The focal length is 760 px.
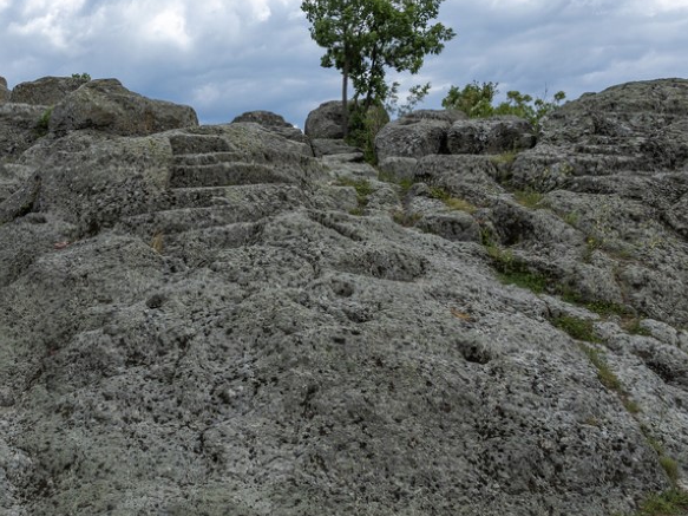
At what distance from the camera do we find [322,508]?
5423 millimetres

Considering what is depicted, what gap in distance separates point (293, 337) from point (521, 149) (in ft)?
26.7

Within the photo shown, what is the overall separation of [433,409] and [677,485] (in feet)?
6.45

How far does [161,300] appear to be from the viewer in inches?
290

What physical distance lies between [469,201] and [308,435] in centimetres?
649

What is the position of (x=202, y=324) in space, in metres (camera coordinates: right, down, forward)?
(-1.34, 0.62, 7.07)

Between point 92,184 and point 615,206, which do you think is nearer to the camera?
point 92,184

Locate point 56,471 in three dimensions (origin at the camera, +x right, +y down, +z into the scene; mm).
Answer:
(-2186, 1638, 5573)

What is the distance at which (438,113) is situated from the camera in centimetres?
1700

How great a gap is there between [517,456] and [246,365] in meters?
2.22

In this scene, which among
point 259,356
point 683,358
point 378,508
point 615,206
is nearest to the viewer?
point 378,508

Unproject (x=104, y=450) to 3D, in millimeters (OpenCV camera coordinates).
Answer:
(-1852, 1497, 5728)

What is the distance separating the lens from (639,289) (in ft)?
31.2

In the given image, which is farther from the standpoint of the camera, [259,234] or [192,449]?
[259,234]

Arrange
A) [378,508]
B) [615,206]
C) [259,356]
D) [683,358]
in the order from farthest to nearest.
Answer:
1. [615,206]
2. [683,358]
3. [259,356]
4. [378,508]

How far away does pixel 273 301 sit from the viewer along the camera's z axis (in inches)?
285

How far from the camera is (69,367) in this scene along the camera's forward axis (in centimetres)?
661

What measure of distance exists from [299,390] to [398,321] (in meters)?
1.34

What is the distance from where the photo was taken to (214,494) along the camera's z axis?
5362mm

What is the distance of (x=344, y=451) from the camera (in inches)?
232

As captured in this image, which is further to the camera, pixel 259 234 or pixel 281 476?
pixel 259 234

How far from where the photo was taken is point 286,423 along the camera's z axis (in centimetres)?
609

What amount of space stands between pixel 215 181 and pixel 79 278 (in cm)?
287
